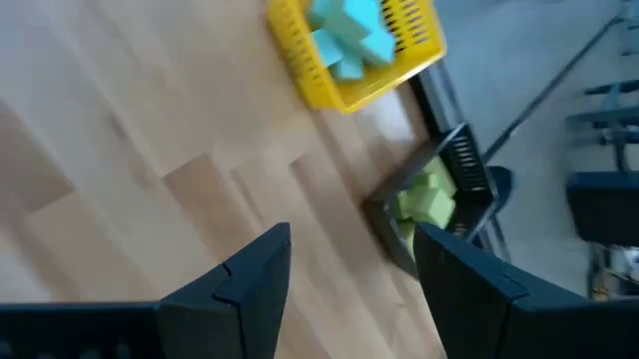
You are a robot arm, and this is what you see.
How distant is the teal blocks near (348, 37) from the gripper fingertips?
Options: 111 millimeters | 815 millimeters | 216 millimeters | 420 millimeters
216 millimeters
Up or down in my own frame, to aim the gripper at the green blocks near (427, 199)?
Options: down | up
down
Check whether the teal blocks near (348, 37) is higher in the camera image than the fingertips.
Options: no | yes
yes
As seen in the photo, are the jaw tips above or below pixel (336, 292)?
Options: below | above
above
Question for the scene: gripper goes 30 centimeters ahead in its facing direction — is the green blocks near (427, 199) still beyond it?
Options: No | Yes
No
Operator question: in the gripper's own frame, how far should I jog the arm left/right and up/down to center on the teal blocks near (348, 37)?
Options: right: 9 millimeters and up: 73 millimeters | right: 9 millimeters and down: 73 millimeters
right: 9 millimeters and up: 73 millimeters
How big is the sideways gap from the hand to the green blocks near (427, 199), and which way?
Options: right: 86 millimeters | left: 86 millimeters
right: 86 millimeters
